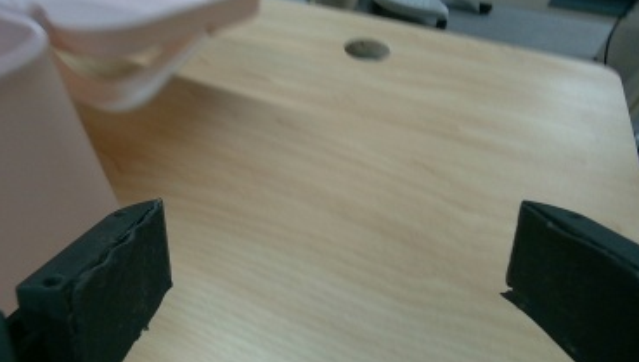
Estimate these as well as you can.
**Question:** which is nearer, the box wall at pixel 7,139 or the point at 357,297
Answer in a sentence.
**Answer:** The box wall at pixel 7,139 sits closer.

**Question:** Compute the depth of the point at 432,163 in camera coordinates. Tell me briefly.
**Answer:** Around 0.290 metres.

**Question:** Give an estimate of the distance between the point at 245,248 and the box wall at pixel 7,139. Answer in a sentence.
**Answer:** My estimate is 0.128 metres.

